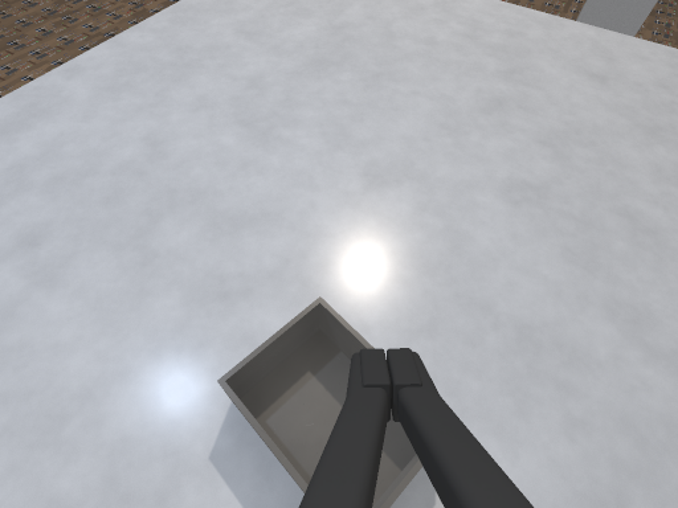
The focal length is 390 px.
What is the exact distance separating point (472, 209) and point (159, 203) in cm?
41.2

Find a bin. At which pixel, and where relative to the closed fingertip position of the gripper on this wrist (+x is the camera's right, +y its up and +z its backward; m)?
(311,398), offset (-0.041, -0.102, -0.244)

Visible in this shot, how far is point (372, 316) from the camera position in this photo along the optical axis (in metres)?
0.427

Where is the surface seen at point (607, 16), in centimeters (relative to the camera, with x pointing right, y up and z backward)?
(74.5, 66.1, -108.2)

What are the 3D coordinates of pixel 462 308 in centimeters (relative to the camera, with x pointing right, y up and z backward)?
(13.9, -6.2, -43.7)

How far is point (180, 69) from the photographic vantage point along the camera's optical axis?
67.7cm

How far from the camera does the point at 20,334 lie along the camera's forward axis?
399 mm

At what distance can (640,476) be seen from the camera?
34.9 centimetres

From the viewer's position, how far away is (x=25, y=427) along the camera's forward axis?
0.350 m

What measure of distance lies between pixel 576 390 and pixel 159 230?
0.497 m

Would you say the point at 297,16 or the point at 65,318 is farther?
the point at 297,16

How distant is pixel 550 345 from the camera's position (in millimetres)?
417

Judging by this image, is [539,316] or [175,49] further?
[175,49]

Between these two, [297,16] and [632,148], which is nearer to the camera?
[632,148]

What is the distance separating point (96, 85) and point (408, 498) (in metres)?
0.737

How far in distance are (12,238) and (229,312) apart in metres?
0.286

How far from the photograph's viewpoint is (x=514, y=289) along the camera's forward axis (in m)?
0.455

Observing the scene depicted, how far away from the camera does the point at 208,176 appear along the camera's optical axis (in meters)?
0.535
